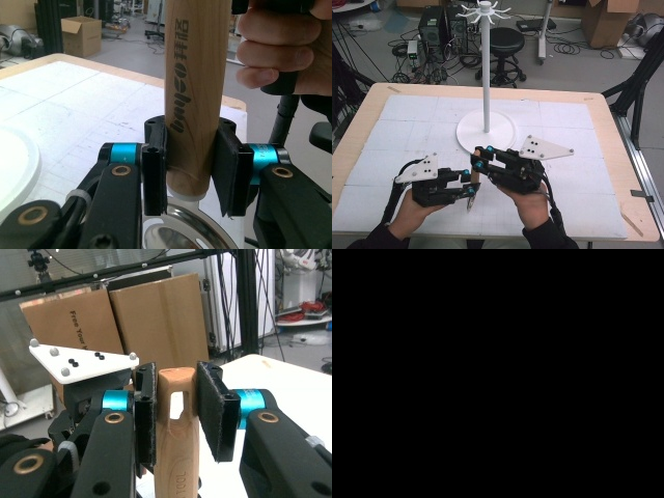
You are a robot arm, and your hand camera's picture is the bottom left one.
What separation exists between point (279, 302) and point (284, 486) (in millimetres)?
3255

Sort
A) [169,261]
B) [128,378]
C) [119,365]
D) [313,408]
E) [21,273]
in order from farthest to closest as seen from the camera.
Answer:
[21,273] > [169,261] > [313,408] > [128,378] > [119,365]

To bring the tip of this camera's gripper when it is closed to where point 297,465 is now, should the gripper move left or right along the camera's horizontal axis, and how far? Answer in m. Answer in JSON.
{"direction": "right", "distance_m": 0.027}

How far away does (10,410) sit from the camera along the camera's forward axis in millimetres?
1940

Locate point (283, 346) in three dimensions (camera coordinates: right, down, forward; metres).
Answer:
(1.202, -0.283, 2.372)

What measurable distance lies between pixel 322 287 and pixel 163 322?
2.476 meters

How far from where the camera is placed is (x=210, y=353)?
7.310 ft

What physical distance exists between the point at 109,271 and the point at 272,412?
1078 millimetres

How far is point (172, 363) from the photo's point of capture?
6.104 feet

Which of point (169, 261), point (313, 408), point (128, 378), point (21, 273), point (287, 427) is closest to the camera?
point (287, 427)

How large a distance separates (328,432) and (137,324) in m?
1.407

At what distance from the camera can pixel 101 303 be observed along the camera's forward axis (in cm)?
151.9

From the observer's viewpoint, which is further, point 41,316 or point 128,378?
point 41,316

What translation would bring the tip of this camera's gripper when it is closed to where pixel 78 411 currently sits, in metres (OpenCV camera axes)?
(-0.068, 0.022, 0.053)

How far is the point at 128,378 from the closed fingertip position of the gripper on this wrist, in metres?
0.083

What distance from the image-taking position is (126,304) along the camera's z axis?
5.114 feet

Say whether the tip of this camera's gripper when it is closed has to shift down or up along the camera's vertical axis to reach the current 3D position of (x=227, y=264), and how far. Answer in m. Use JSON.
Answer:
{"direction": "up", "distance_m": 0.682}

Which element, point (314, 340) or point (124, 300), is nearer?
point (124, 300)

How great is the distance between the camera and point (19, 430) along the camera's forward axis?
1780 mm

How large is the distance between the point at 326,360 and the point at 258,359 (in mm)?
1644

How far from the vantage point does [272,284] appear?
211.2cm

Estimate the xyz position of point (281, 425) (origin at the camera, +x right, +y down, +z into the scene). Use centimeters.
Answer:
(3.3, 1.5, 6.6)

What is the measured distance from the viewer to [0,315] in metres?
1.859

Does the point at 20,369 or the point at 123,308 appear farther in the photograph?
the point at 20,369

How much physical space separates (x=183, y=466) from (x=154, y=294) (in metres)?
1.688

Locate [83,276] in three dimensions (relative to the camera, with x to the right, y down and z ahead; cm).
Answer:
(-35.0, -41.2, 93.4)

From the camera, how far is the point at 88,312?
149.5 centimetres
